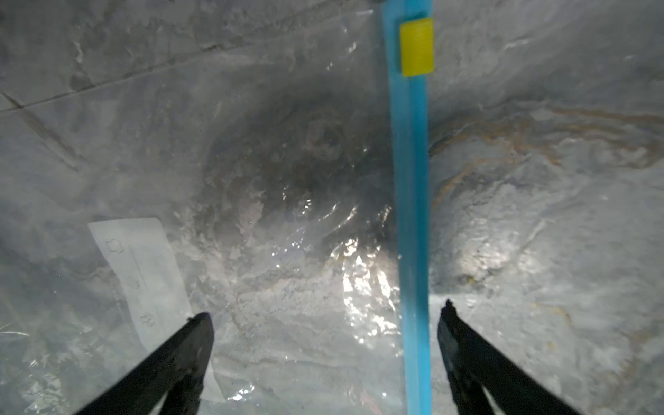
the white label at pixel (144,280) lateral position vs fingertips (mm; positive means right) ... -115
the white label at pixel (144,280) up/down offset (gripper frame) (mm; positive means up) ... -25
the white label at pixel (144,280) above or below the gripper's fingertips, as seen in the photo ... above
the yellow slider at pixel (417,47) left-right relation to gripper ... right
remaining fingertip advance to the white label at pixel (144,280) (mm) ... 49
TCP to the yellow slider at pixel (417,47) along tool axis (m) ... 0.024
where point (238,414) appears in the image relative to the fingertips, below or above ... below
